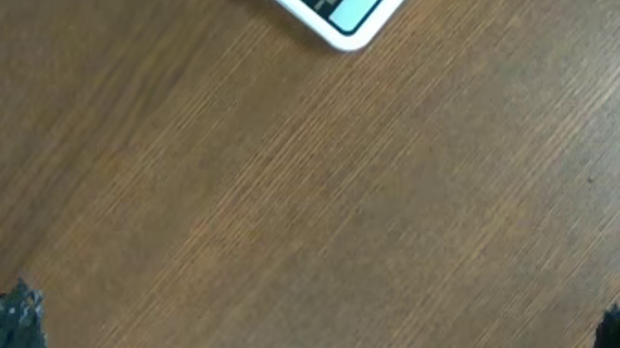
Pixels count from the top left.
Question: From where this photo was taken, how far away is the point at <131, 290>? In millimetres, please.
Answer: 304 millimetres.

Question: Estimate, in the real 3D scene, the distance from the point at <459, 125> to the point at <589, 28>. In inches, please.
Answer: 3.1 inches.

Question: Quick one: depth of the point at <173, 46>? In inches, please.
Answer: 11.9 inches.

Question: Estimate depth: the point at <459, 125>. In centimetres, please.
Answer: 28.8 centimetres.

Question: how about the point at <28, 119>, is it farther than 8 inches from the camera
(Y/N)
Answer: Y.

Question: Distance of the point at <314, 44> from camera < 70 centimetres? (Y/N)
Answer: Y.

